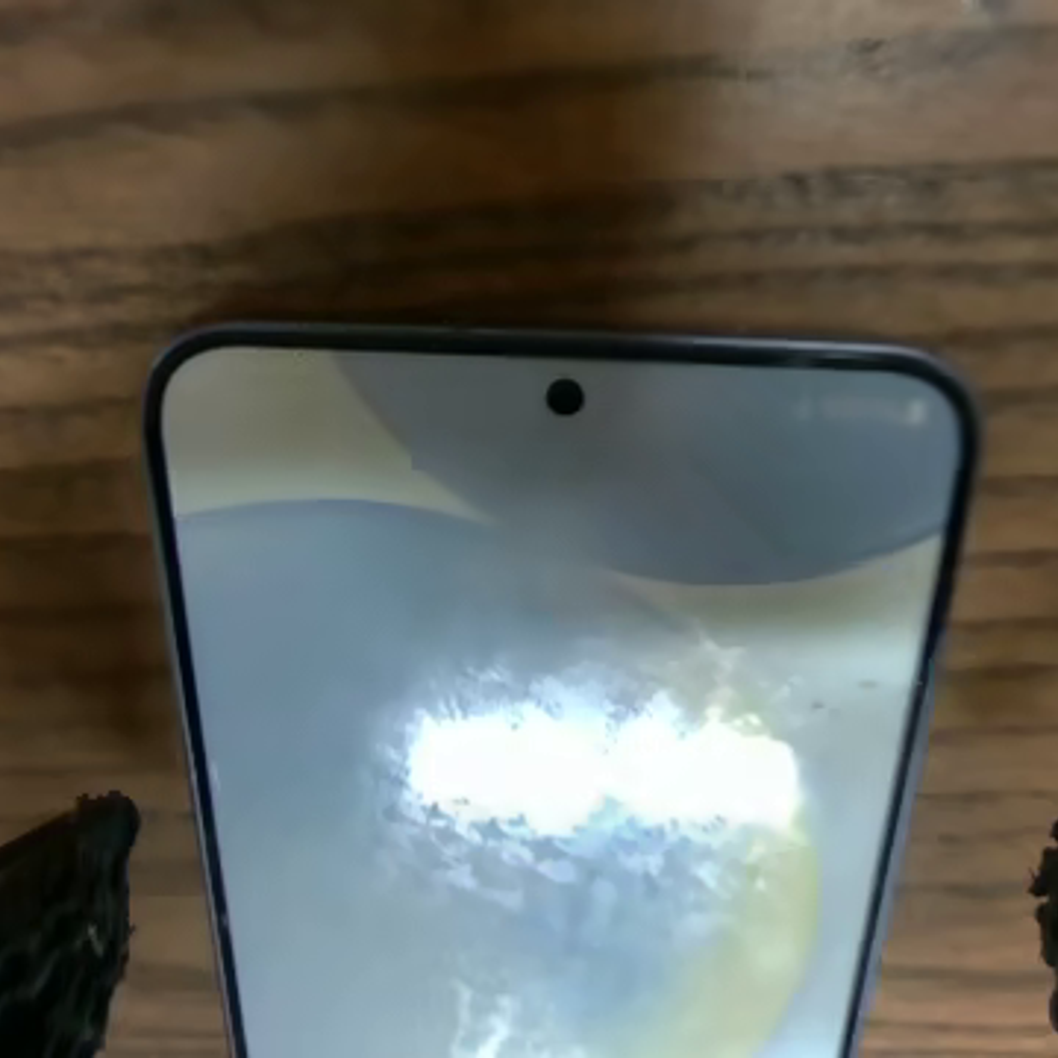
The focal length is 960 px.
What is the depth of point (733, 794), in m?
0.102
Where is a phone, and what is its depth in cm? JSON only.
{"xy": [553, 677], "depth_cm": 9.6}
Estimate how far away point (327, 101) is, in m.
0.083
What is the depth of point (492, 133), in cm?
8.4
